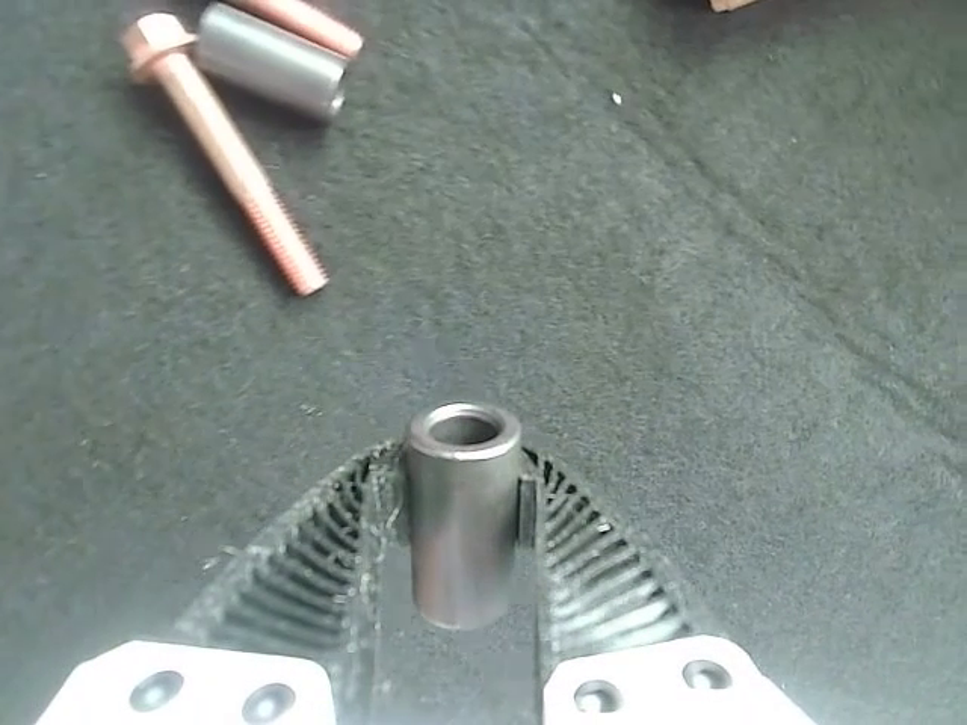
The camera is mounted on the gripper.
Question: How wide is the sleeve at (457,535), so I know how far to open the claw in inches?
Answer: 0.8 inches

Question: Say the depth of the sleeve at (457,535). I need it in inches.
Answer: 4.7 inches

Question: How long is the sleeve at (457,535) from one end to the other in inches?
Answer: 1.7 inches

